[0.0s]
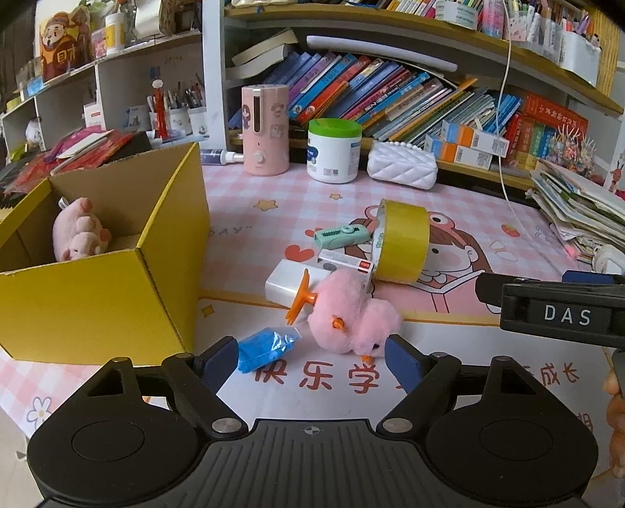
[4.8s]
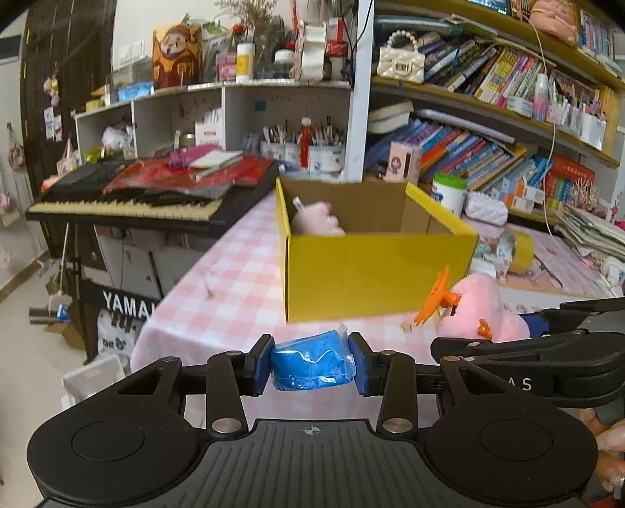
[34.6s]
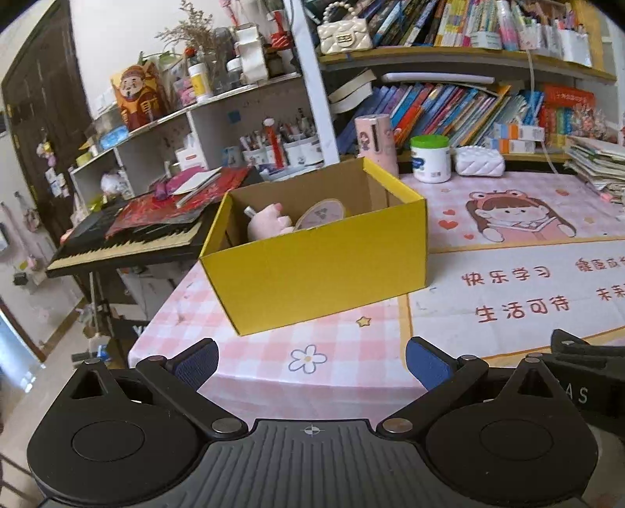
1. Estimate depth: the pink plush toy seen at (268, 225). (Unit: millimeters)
423 millimetres
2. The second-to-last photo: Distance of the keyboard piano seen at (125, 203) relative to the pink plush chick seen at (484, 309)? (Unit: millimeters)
780 millimetres
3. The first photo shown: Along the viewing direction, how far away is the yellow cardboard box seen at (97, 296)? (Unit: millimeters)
150 millimetres
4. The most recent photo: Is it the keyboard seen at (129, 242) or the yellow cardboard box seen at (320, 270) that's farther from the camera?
the keyboard
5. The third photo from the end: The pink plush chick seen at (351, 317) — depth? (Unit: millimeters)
206 millimetres
